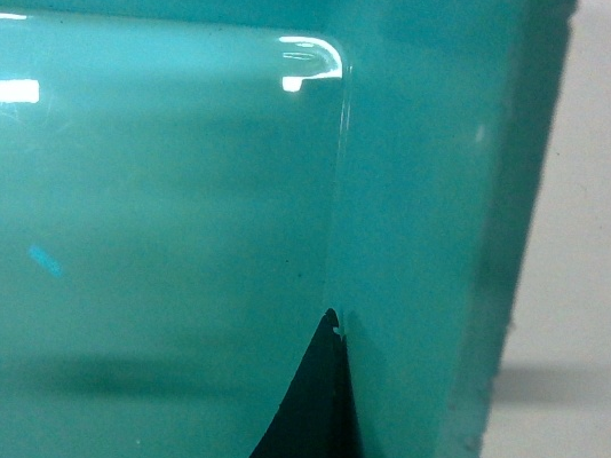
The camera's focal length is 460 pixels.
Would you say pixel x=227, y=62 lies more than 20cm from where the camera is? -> nope
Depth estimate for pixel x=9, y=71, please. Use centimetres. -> about 12.4cm
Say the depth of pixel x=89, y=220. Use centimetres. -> about 13.4cm
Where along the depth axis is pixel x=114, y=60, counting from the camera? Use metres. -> about 0.125m
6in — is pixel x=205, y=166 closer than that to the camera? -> yep
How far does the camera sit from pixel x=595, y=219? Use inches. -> about 5.4in
